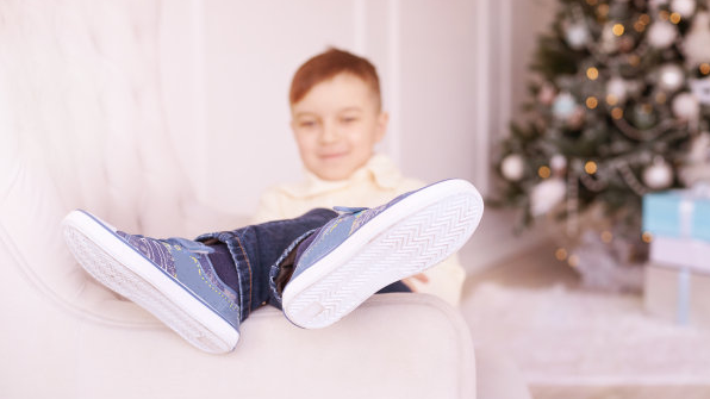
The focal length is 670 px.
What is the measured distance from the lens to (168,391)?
75 cm

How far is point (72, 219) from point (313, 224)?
0.35 metres

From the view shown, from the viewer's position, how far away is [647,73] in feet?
8.37

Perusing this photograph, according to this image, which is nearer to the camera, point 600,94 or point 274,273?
point 274,273

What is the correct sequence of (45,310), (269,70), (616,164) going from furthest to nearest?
1. (616,164)
2. (269,70)
3. (45,310)

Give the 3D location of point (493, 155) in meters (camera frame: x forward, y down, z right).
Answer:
(3.30, -0.22, 0.68)

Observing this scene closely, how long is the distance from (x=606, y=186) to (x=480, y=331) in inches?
34.7

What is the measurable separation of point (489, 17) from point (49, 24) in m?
2.49

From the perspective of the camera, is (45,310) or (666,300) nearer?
(45,310)

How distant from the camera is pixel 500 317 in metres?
2.39

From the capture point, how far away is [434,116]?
2867 millimetres

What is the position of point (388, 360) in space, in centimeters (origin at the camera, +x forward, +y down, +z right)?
(72, 17, 4)

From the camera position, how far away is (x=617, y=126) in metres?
2.66

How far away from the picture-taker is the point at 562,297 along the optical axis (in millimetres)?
2645

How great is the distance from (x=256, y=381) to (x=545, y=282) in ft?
7.71

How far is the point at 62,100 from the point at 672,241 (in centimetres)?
198

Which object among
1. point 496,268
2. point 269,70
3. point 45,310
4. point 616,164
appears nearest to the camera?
point 45,310

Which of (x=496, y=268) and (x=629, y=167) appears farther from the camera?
(x=496, y=268)

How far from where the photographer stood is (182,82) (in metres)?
1.84

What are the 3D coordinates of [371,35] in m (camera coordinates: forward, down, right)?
(2.47, -0.60, 0.06)

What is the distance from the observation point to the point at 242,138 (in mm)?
2016

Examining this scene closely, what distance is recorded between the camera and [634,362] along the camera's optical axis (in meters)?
1.94

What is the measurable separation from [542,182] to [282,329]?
85.4 inches
